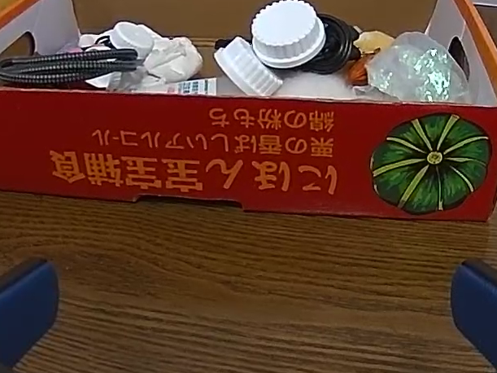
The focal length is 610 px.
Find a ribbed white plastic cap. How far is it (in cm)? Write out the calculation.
Pixel: (289, 34)
Edge pixels: (251, 45), (322, 21)
Size in the image = sqrt((322 - 251)^2 + (45 - 21)^2) = 75 px
Actual size: about 4.1 cm
Distance = focal length * actual size / size in the image = 610 * 4.1 / 75 = 33.3 cm
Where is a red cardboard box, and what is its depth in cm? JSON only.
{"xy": [280, 155], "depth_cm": 29.7}
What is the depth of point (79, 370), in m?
0.231
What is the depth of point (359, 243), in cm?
29.6
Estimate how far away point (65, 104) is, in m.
0.298
